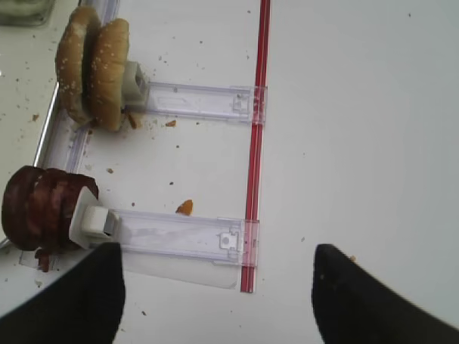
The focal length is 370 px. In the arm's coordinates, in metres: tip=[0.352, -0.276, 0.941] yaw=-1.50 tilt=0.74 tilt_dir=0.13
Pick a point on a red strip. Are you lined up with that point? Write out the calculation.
Red strip: at (248, 272)
Where the gripper would land, going straight down: (230, 293)
Error right in the picture ≈ 0.014 m
Error up in the picture ≈ 0.017 m
Picture right, in the arm's axes = (cos(yaw), sin(yaw)) = (cos(-1.50), sin(-1.50)) = (0.071, -0.997)
Picture up, in the arm's axes = (-sin(yaw), cos(yaw)) = (0.997, 0.071)
Move = error right × picture right + error up × picture up = 0.014 × (0.071, -0.997) + 0.017 × (0.997, 0.071) = (0.018, -0.013) m
New position = tip + move = (0.352, -0.276) + (0.018, -0.013) = (0.370, -0.289) m
Length of the move = √(0.018² + (-0.013)²) = 0.022 m
Lined up (within 0.02 m)? 0.022 ≥ 0.02, so no
